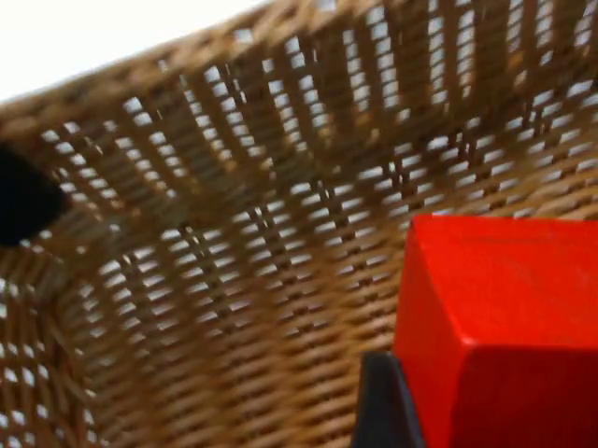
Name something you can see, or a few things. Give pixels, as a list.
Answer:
- red cube [495, 327]

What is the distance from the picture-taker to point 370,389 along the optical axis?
9.9 centimetres

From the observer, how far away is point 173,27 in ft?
0.897

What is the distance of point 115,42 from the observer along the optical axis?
0.902 feet

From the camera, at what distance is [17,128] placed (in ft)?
0.562

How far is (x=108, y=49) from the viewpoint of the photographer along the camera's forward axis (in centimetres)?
27.5

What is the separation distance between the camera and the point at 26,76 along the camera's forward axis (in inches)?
10.84
